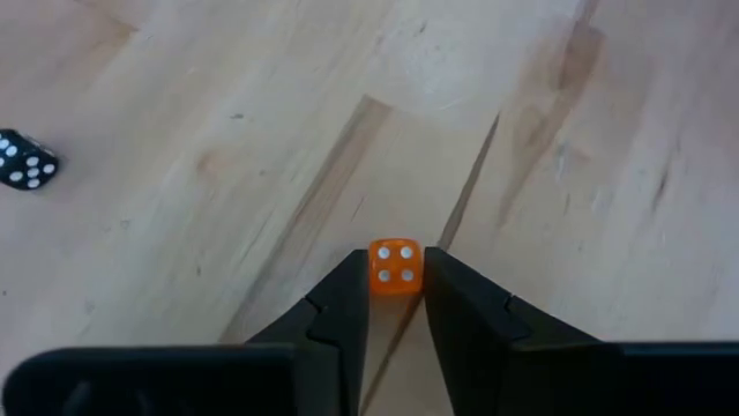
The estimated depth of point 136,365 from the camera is 1.4 inches.
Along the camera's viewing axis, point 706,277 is 4.4 inches out.
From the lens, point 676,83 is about 5.1 inches away.
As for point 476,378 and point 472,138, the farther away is point 472,138.
